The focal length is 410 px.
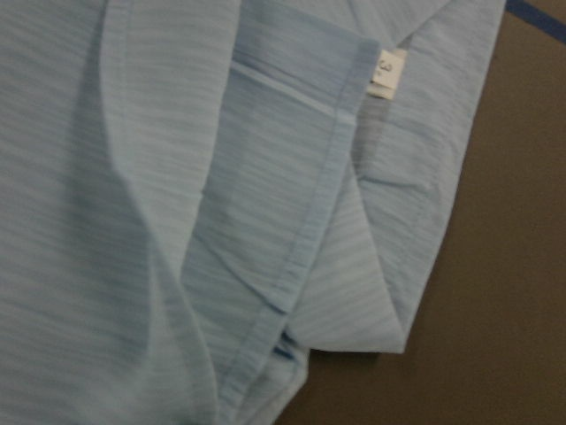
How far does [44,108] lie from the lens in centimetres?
14.5

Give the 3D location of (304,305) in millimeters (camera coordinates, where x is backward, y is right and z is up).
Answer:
(-155, 8, -36)

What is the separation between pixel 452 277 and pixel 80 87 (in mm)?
166

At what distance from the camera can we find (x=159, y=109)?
15.4cm

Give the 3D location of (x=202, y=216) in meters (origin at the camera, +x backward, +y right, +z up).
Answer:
(-0.153, -0.031, -0.002)

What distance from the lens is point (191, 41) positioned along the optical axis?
160 millimetres

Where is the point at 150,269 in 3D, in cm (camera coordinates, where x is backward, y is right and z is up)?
(-14.7, -4.8, -2.1)

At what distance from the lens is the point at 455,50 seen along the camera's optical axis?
0.187m

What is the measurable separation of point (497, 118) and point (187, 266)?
15.4cm

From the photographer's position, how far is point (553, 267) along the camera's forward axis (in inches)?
7.41

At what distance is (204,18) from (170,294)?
10.8 cm

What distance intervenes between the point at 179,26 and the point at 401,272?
0.433 feet

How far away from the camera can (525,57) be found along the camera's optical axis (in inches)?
7.76

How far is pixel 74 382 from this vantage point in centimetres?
13.8

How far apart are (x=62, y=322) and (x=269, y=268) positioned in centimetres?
7.3

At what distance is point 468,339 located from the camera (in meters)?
0.175

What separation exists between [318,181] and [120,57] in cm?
8.8

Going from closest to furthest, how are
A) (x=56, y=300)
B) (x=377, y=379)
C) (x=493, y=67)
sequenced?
(x=56, y=300)
(x=377, y=379)
(x=493, y=67)

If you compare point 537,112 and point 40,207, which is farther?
point 537,112

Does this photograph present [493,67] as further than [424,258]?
Yes

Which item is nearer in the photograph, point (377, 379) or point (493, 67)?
point (377, 379)

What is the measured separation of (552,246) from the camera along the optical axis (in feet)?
0.621

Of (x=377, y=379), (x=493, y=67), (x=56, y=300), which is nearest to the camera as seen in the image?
(x=56, y=300)
